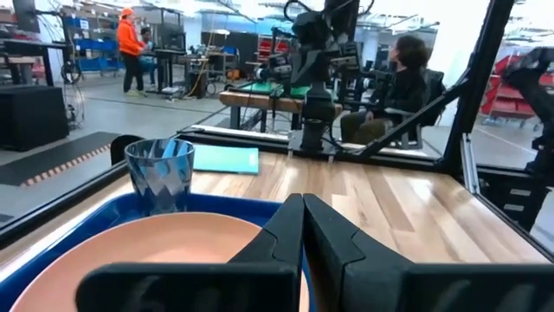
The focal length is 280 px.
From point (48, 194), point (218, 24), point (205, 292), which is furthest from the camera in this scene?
point (218, 24)

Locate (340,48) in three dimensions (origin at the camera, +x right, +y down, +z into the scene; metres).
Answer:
(0.108, -0.193, 0.489)

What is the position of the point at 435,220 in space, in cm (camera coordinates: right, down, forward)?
(28.0, 11.1, 49.7)

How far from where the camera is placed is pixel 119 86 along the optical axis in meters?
5.613

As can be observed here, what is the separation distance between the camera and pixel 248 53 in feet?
16.390

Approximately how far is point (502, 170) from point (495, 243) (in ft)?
1.273

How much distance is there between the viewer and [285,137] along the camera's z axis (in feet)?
2.789

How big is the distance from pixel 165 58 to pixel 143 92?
0.814 metres

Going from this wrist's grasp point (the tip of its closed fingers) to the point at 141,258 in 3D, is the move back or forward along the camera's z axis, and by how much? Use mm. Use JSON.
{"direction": "forward", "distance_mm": 223}

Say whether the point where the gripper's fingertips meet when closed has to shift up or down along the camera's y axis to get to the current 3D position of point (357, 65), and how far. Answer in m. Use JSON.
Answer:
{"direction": "up", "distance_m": 0.183}

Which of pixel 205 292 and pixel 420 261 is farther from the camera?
pixel 420 261

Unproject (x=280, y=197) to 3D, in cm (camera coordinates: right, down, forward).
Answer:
(0.2, 7.4, 53.1)

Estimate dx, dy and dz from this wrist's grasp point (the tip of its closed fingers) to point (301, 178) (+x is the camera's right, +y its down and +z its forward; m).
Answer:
(0.040, 0.027, 0.509)

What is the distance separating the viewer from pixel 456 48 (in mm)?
4281

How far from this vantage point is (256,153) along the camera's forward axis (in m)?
0.725

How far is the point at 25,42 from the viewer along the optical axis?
2994 millimetres

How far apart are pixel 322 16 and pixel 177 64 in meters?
5.436

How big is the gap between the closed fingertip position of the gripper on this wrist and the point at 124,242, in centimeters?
30.3

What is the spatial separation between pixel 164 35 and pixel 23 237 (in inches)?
210.27

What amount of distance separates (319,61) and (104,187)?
17.55 inches

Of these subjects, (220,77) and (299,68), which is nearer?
(299,68)

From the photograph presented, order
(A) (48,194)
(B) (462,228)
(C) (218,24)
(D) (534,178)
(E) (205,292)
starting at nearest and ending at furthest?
(E) (205,292) < (B) (462,228) < (D) (534,178) < (A) (48,194) < (C) (218,24)

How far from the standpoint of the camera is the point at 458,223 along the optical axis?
1.622ft

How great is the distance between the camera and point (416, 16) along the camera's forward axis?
4379 mm

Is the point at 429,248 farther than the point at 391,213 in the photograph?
No

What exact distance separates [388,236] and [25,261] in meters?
0.481

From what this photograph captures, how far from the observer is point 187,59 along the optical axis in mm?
5128
